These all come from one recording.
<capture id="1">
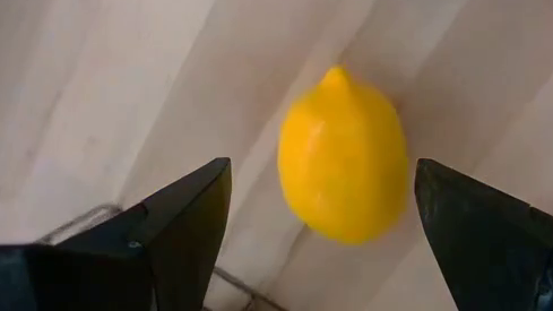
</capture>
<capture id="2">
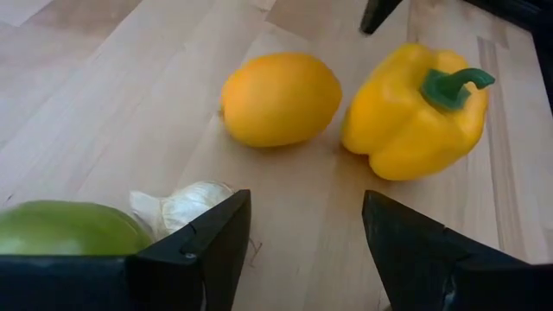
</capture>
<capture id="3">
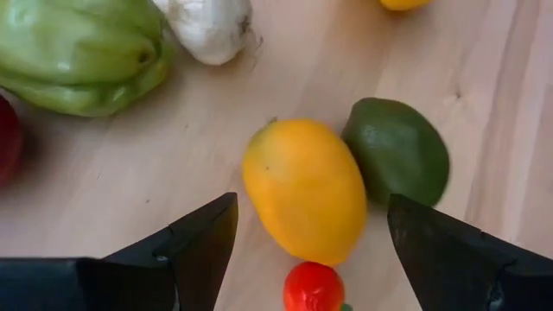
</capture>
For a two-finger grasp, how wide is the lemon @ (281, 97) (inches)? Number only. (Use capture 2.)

3.0

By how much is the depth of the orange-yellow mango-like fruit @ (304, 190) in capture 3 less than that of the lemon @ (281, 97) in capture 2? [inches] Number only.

1.4

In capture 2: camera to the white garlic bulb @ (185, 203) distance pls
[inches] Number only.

5.0

